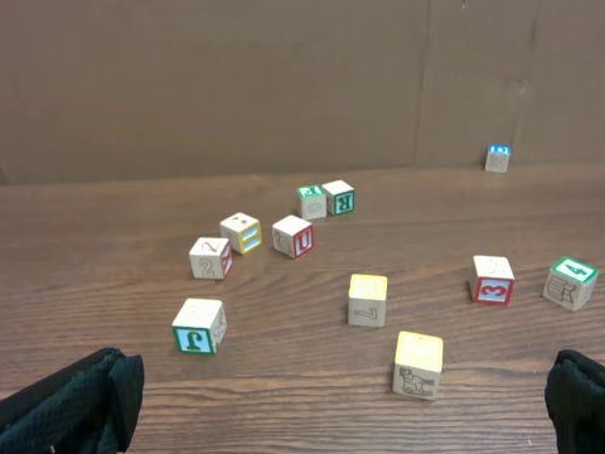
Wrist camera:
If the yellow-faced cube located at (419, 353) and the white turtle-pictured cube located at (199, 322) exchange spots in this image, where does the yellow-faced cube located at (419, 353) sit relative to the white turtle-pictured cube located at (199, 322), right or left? left
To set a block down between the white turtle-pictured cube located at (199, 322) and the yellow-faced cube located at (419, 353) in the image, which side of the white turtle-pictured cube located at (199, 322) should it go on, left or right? right
